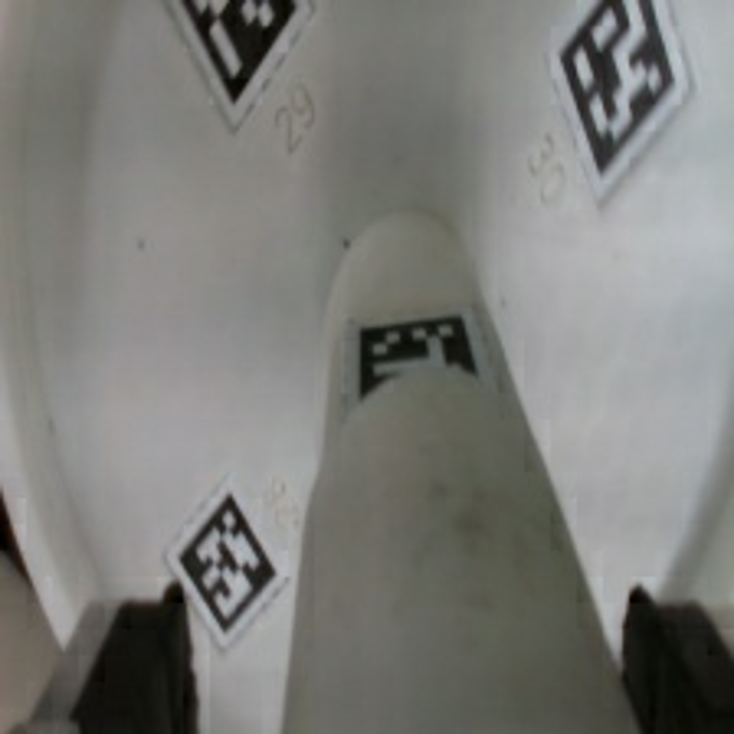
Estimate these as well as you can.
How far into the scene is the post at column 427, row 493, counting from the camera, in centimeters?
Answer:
Looks like 6.0 centimeters.
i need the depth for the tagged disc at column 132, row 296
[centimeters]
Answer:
Maybe 13.0 centimeters.
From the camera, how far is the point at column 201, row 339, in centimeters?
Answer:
Around 13.3 centimeters.
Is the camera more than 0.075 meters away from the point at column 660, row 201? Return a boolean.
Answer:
true
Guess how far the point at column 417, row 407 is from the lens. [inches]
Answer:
Maybe 2.8 inches.
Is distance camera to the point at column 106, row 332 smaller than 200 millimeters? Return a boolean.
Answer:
true
